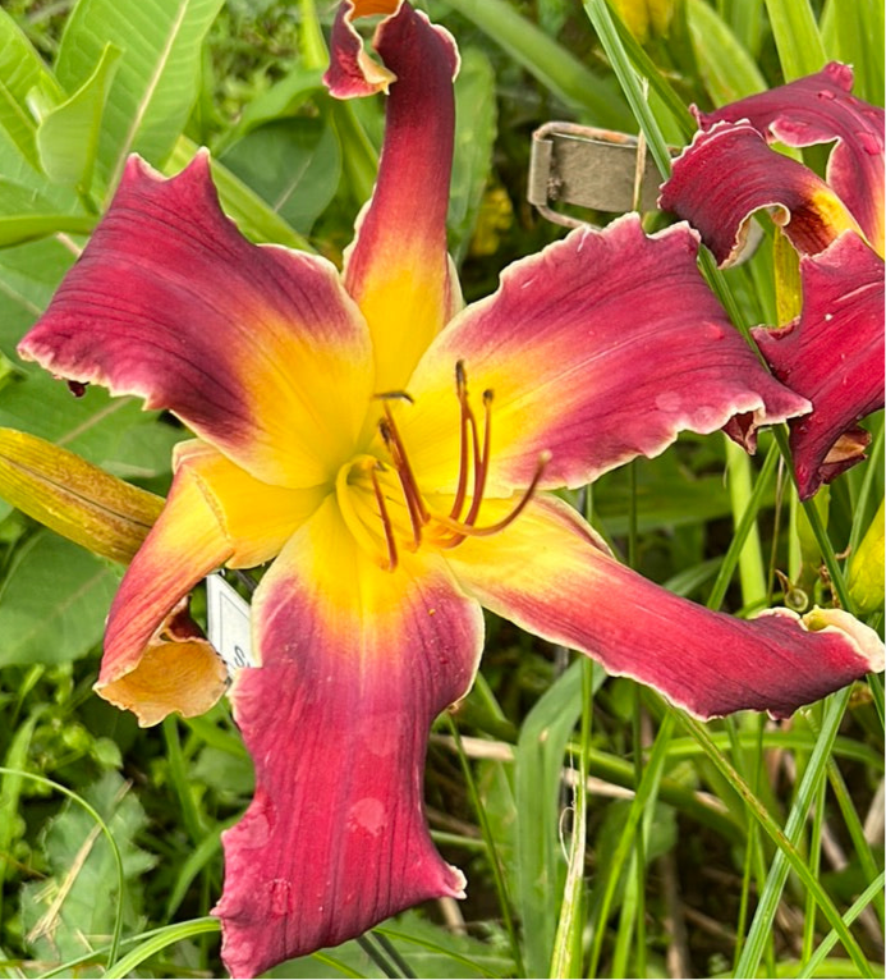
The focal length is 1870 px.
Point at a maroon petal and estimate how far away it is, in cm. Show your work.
Location: (590, 361)
Edge pixels: (402, 411), (735, 330)
Span in the image = sqrt((735 - 402)**2 + (411 - 330)**2) = 343 px
True span ~ 7.5 cm
Depth = focal length * true span / span in the image = 1870 * 7.5 / 343 = 40.9 cm
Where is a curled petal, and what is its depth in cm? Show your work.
Location: (659, 621)
Edge pixels: (451, 555), (881, 667)
Span in the image = sqrt((881 - 451)**2 + (667 - 555)**2) = 444 px
True span ~ 9.3 cm
Depth = focal length * true span / span in the image = 1870 * 9.3 / 444 = 39.2 cm
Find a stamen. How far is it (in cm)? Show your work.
Location: (463, 439)
Edge pixels: (457, 520), (463, 362)
Span in the image = sqrt((463 - 457)**2 + (520 - 362)**2) = 158 px
True span ~ 3.4 cm
Depth = focal length * true span / span in the image = 1870 * 3.4 / 158 = 40.2 cm
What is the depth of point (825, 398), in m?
0.391
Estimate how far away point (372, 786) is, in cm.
37.2
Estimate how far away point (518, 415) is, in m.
0.421
